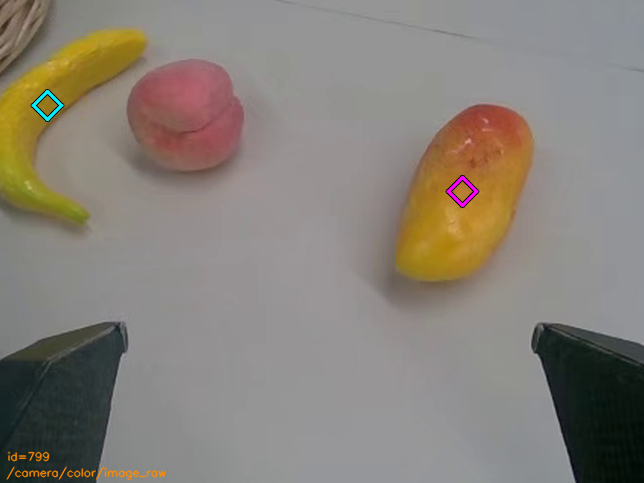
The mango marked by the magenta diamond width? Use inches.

Roughly 2.0in

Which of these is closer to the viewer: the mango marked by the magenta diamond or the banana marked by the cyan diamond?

The mango

